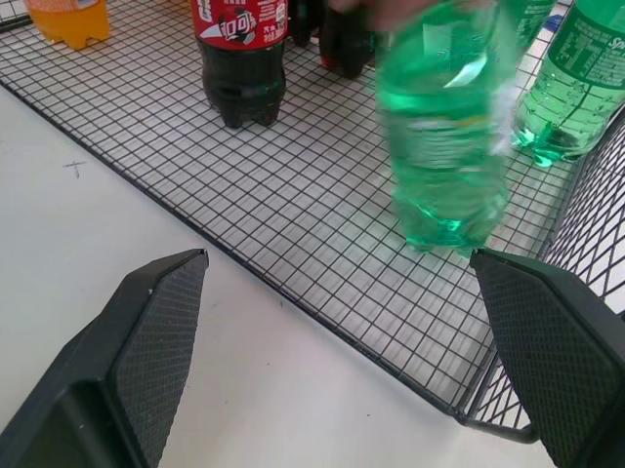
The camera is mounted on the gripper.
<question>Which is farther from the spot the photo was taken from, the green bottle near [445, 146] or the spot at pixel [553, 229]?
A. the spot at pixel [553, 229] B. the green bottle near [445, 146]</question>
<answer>A.</answer>
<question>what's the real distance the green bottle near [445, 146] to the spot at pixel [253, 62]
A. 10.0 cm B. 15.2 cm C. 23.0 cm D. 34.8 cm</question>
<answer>B.</answer>
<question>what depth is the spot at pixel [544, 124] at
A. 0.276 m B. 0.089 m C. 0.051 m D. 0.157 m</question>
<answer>A.</answer>
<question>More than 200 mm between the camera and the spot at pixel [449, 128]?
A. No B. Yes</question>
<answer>A.</answer>
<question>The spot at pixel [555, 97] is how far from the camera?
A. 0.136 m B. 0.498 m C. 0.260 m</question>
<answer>C.</answer>
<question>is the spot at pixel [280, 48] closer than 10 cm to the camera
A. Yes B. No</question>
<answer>B.</answer>
